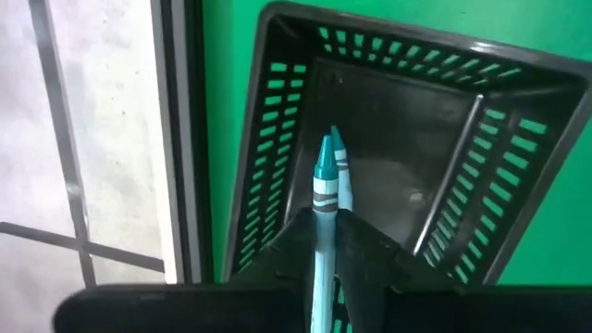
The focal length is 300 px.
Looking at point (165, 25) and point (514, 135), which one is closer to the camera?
point (514, 135)

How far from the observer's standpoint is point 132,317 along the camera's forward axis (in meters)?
0.036

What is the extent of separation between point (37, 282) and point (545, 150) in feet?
7.312

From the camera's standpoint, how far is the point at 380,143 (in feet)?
0.527

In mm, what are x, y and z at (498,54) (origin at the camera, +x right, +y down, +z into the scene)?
(62, -36, 93)

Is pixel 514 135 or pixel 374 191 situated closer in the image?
pixel 514 135

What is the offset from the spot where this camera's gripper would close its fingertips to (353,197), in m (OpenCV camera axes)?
(0.022, -0.003, 0.065)

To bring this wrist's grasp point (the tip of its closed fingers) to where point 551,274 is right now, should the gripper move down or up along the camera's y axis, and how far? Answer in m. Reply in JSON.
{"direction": "down", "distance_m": 0.040}

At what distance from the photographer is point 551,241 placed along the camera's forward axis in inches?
6.31

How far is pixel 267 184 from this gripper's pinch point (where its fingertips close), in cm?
5.2

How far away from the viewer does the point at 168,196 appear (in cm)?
18.9

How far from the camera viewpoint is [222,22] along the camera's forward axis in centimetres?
16.1

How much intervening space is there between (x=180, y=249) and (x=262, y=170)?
3.79 inches

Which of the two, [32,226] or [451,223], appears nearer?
[451,223]

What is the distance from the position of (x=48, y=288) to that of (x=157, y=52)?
206.8 cm

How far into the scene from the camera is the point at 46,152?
4.097ft

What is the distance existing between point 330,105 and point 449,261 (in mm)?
98

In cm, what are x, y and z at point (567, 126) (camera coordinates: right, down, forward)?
(8.9, -1.4, 9.8)

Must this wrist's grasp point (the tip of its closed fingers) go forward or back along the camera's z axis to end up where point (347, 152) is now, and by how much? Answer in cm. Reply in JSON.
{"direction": "forward", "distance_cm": 5.7}

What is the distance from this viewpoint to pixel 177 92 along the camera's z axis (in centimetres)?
16.4

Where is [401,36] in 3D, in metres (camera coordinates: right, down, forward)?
(0.034, -0.044, 0.099)

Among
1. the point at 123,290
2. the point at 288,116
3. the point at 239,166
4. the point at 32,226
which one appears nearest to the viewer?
the point at 123,290

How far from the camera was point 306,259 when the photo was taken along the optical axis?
0.069 metres

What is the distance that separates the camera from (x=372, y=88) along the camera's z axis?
0.500 ft

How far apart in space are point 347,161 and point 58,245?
1.840 meters

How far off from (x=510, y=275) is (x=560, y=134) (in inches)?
4.24

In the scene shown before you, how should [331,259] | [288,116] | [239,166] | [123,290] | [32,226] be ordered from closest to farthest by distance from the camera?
[123,290], [331,259], [239,166], [288,116], [32,226]
